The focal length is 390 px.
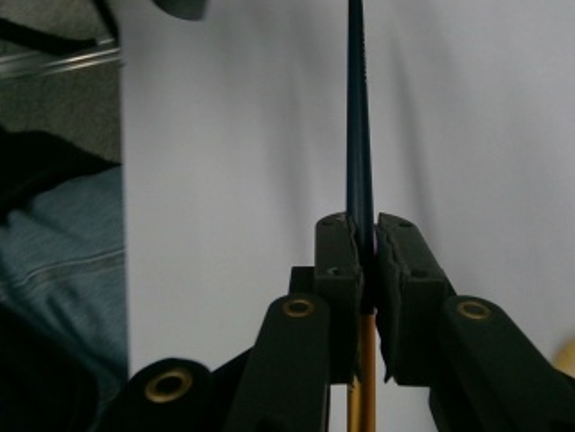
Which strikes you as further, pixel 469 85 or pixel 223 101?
pixel 223 101

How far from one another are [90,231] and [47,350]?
0.085 meters

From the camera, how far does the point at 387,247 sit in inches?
3.29

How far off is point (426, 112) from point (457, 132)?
19mm

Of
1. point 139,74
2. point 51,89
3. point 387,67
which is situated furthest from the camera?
point 51,89

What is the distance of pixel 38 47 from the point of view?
1.061 m

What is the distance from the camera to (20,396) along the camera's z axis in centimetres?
26.2

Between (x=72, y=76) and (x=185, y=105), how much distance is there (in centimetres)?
105.4

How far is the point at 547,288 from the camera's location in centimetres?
16.0

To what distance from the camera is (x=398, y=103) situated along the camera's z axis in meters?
0.203

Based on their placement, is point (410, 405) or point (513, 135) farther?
point (513, 135)

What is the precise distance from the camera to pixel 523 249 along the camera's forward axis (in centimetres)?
16.7

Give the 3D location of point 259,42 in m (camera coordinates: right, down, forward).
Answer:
(-0.016, -0.103, 0.233)

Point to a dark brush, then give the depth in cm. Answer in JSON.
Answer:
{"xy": [356, 135], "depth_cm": 9.5}

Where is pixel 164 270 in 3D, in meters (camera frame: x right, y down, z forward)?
(-0.059, 0.027, 0.196)

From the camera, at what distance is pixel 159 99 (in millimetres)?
231

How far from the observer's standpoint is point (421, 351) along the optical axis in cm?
7.2

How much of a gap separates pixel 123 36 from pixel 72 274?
16.8cm
